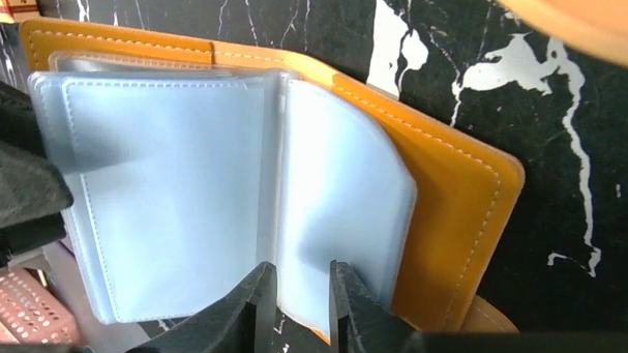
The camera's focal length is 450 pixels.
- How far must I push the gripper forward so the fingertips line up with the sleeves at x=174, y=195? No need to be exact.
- Something like 14 millimeters.
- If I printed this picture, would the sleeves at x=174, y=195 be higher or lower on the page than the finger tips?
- In the picture, the sleeves at x=174, y=195 appears higher than the finger tips.
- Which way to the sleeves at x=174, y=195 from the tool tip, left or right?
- It's left for the sleeves at x=174, y=195.
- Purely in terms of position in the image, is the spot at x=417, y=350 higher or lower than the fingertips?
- In the image, the spot at x=417, y=350 appears lower than the fingertips.
